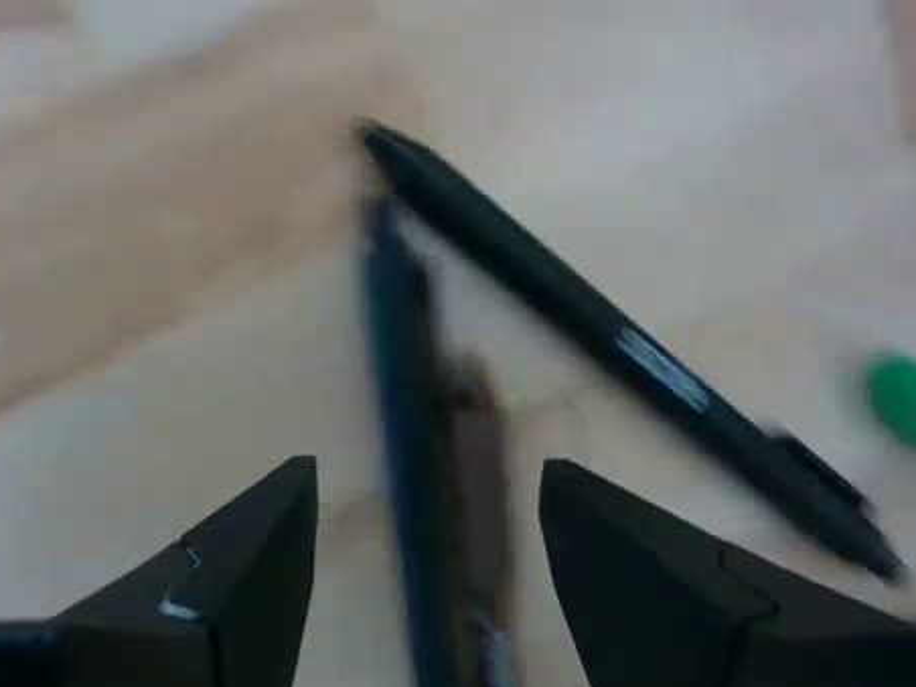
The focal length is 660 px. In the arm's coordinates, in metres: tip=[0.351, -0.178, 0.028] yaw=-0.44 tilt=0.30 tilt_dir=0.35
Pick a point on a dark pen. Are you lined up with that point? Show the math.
Dark pen: pixel (416, 467)
Going straight down, the gripper lands at: (408, 464)
Error right in the image: about 0.001 m
Error up in the image: about 0.000 m
Image right, in the arm's axes = (cos(yaw), sin(yaw)) = (cos(-0.44), sin(-0.44)) = (0.905, -0.426)
Image up, in the arm's axes = (-sin(yaw), cos(yaw)) = (0.426, 0.905)
Move = error right * image right + error up * image up = 0.001 * (0.905, -0.426) + 0.000 * (0.426, 0.905) = (0.001, 0.000) m
New position = tip + move = (0.351, -0.178) + (0.001, 0.000) = (0.352, -0.178) m
Distance to move = sqrt(0.001^2 + 0.000^2) = 0.001 m
Lined up (within 0.02 m)? 0.001 < 0.02, so yes
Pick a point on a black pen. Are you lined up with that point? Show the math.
Black pen: pixel (608, 347)
Going straight down, the gripper lands at: (408, 464)
Error right in the image: about 0.038 m
Error up in the image: about 0.021 m
Image right, in the arm's axes = (cos(yaw), sin(yaw)) = (cos(-0.44), sin(-0.44)) = (0.905, -0.426)
Image up, in the arm's axes = (-sin(yaw), cos(yaw)) = (0.426, 0.905)
Move = error right * image right + error up * image up = 0.038 * (0.905, -0.426) + 0.021 * (0.426, 0.905) = (0.043, 0.003) m
New position = tip + move = (0.351, -0.178) + (0.043, 0.003) = (0.394, -0.175) m
Distance to move = sqrt(0.043^2 + 0.003^2) = 0.043 m
Lined up (within 0.02 m)? 0.043 >= 0.02, so no
